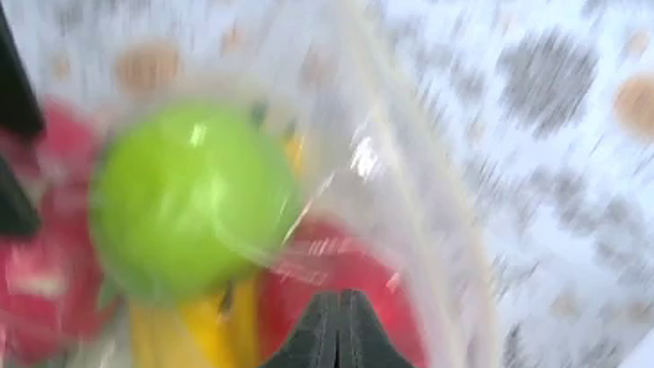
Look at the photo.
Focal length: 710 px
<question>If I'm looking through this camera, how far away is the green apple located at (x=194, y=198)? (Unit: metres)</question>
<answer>Looks like 0.244 m.</answer>
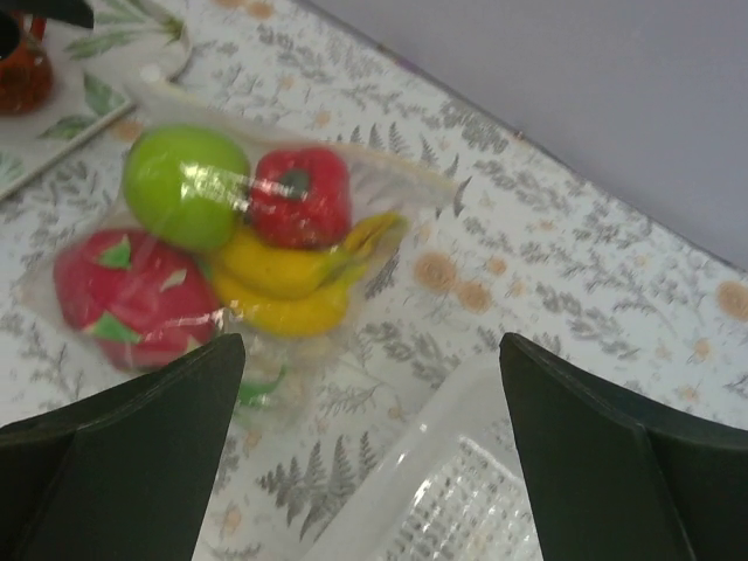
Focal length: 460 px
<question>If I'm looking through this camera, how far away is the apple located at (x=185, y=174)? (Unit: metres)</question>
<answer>Looks like 0.268 m.</answer>
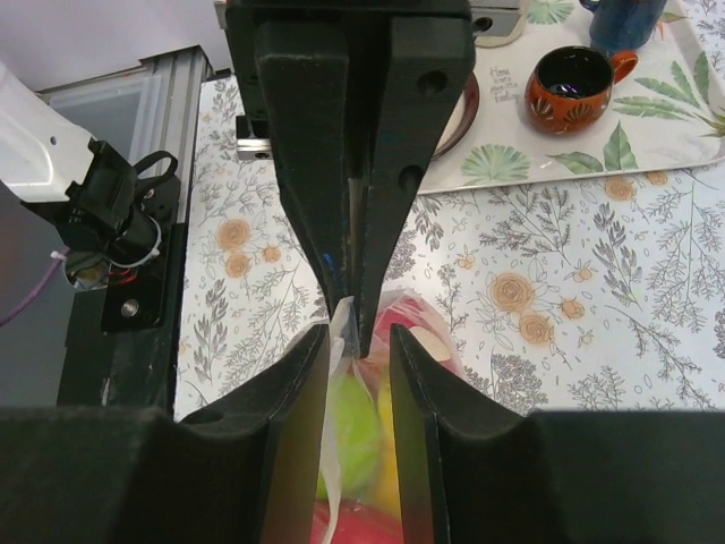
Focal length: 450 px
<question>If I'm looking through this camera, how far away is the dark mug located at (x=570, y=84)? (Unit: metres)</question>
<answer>Looks like 0.462 m.</answer>
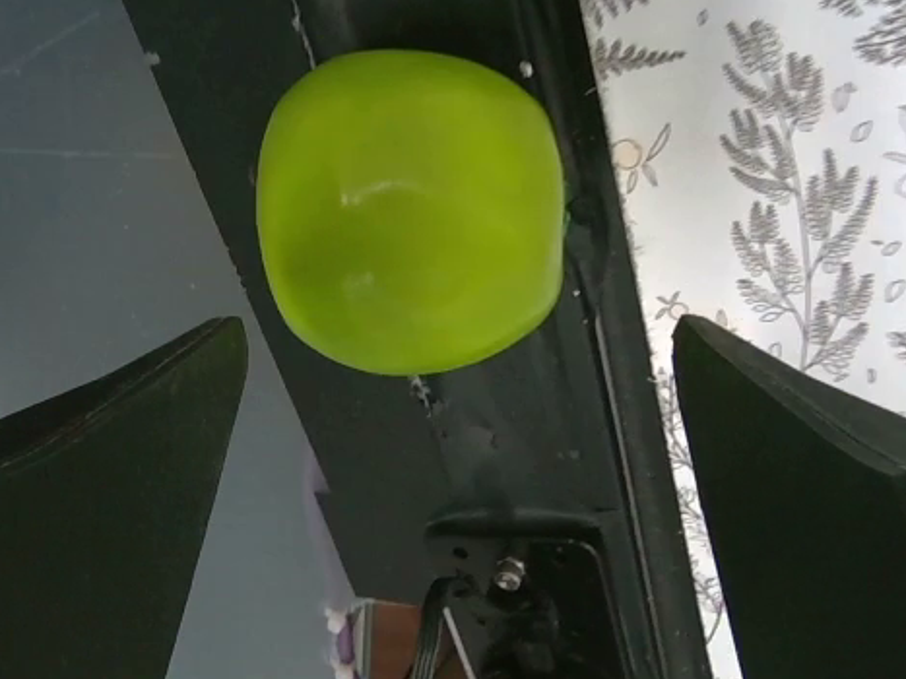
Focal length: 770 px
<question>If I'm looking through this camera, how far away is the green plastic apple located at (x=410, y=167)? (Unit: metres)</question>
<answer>Looks like 0.160 m.</answer>
